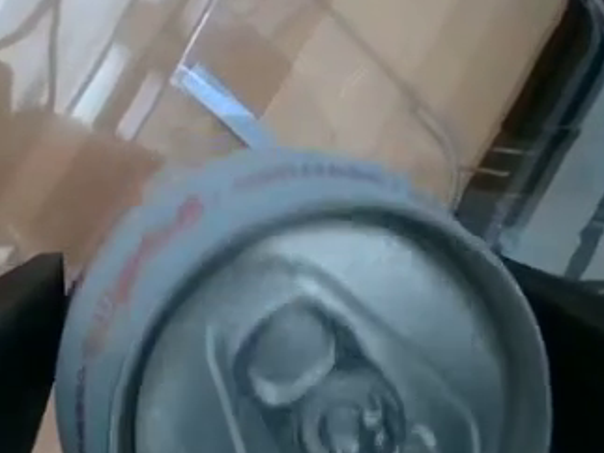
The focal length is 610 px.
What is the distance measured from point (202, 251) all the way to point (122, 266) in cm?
1.2

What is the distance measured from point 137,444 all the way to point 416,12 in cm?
20.9

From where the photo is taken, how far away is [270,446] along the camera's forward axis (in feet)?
0.256

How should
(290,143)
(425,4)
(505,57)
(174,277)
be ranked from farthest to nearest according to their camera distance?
1. (505,57)
2. (425,4)
3. (290,143)
4. (174,277)

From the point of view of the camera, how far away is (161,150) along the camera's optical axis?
0.644ft

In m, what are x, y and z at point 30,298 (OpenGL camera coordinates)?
(-0.039, -0.011, -0.085)

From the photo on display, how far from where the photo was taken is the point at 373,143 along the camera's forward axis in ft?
0.785

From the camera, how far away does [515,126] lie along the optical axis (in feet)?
0.898

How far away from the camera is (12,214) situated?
0.175m

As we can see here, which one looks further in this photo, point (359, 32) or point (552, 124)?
point (552, 124)

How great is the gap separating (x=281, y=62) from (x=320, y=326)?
151 mm

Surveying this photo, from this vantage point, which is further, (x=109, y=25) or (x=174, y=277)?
(x=109, y=25)

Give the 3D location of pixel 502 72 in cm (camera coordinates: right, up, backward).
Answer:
(8.2, 6.5, -26.9)

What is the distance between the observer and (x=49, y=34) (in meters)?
0.171

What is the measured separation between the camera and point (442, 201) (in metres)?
0.263

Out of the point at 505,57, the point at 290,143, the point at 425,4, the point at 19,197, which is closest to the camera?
the point at 19,197

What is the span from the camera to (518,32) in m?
0.270

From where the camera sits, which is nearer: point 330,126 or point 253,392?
point 253,392

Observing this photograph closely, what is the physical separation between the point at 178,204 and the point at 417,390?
0.128 ft

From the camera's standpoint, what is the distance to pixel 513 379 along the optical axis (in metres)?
0.087

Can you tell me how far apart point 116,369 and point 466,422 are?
46 millimetres

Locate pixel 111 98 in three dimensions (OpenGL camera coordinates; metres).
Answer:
(-0.060, 0.040, -0.184)

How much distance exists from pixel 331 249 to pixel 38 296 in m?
0.044
